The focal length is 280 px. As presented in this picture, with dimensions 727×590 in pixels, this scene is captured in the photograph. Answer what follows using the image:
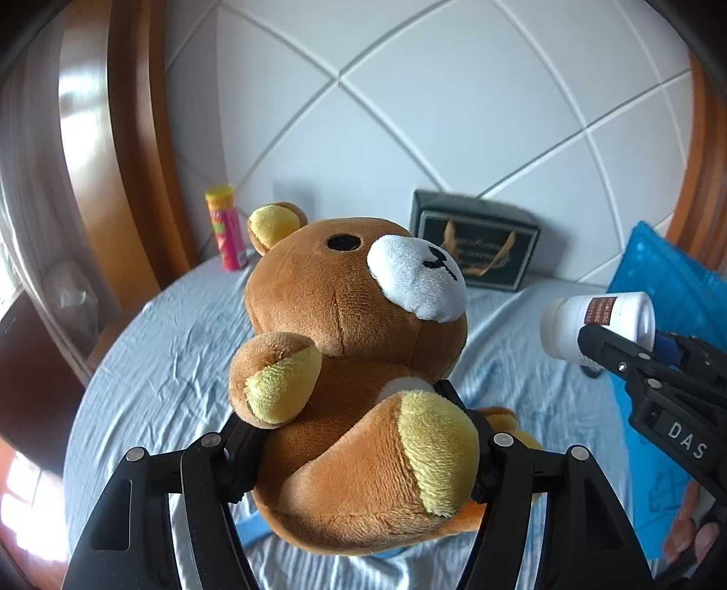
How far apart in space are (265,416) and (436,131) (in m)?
0.63

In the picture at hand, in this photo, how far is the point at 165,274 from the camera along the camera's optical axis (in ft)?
2.29

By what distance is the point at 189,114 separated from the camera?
0.49 meters

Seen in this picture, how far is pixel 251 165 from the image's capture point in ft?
1.95

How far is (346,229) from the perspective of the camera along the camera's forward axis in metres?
0.12

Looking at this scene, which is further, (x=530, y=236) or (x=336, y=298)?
(x=530, y=236)

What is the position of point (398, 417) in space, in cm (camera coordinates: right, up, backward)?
(1.0, -2.6, -6.4)

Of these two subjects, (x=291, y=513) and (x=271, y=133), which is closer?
(x=291, y=513)

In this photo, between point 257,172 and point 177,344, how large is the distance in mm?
444

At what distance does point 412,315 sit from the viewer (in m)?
0.10

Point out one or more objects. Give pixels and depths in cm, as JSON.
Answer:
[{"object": "brown teddy bear", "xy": [359, 363], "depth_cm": 9.7}]

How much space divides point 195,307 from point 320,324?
56.0cm

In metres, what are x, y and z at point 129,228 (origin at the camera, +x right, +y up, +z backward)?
(-0.629, 0.222, -0.555)

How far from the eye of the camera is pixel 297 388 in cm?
7.7

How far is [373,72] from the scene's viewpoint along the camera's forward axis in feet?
1.40

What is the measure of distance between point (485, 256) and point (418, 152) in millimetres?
270

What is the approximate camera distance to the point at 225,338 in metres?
0.48
